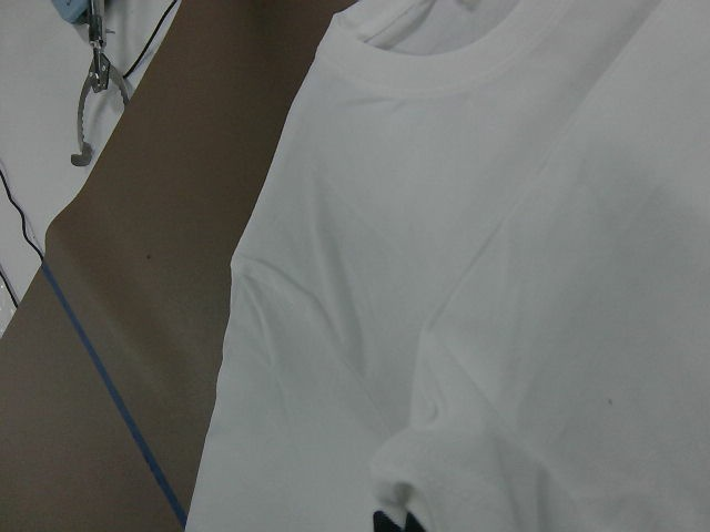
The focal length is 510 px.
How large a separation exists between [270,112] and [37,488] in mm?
444

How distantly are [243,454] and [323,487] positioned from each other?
0.231 feet

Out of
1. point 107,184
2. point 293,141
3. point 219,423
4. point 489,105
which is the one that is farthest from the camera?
point 107,184

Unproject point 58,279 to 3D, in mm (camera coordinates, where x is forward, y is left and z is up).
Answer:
(498, 290, -15)

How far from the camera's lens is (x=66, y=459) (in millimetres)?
484

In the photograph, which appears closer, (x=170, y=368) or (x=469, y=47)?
(x=469, y=47)

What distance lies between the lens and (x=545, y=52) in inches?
10.52

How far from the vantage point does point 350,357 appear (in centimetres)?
32.4

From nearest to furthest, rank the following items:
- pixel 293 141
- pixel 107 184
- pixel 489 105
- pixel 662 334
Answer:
pixel 662 334
pixel 489 105
pixel 293 141
pixel 107 184

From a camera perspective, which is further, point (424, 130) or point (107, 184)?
point (107, 184)

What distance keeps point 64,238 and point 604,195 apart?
1.538 ft

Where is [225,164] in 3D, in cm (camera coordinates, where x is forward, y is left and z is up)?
(38.5, 9.8, 7.5)

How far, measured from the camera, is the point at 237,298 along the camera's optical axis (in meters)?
0.38

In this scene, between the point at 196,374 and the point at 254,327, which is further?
the point at 196,374

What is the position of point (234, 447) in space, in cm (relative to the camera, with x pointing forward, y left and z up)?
(37.3, 8.9, -13.3)

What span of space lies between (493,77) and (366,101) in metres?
0.08

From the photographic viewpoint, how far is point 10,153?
2.484ft

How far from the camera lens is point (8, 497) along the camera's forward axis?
537 mm

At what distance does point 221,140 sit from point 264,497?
0.856 ft

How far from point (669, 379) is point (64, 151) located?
720 mm

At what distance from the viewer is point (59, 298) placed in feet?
1.63

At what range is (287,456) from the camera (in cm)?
34.8

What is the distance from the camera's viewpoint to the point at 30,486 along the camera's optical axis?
20.31 inches
